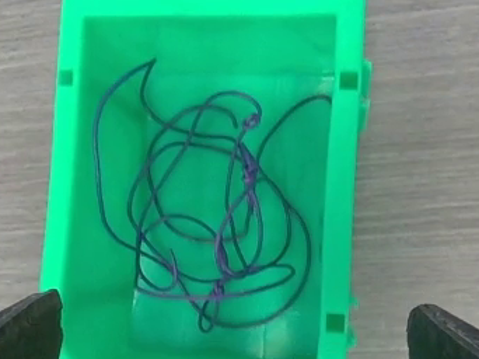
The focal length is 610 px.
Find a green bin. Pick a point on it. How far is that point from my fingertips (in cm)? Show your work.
Where the fingertips would meet: at (230, 311), depth ≈ 14.9 cm
Green bin: at (81, 115), depth ≈ 24.3 cm
Ahead = object depth − fingertip depth = 24.3 − 14.9 = 9.4 cm
Right of the fingertips ≈ -6.2 cm
Down from the fingertips ≈ -6.8 cm
Straight-line distance = √(ahead² + right² + down²) = √(9.4² + (-6.2)² + (-6.8)²) = 13.2 cm
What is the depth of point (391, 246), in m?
0.30
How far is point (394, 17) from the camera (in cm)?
29.8
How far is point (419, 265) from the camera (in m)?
0.29
